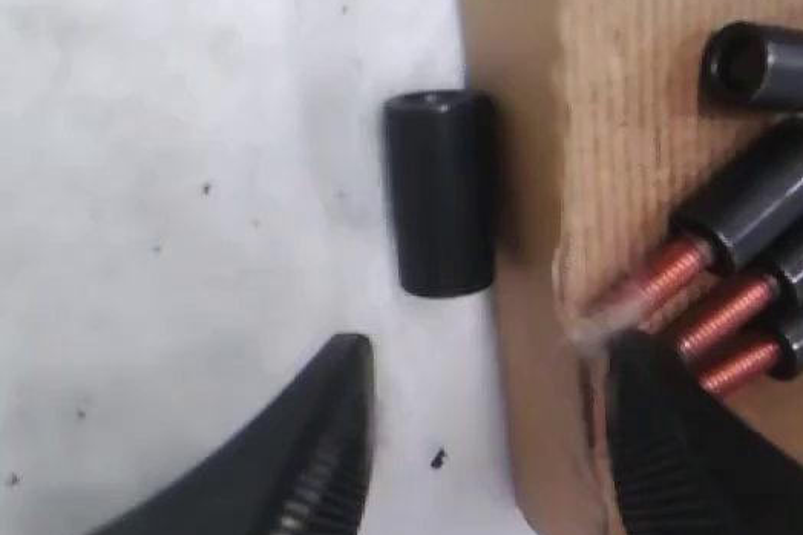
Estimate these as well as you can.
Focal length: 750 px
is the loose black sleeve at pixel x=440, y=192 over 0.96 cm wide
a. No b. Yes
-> b
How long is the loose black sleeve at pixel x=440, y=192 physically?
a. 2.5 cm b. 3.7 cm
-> b
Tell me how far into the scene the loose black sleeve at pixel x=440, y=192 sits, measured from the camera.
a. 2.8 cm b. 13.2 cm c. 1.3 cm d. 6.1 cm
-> b
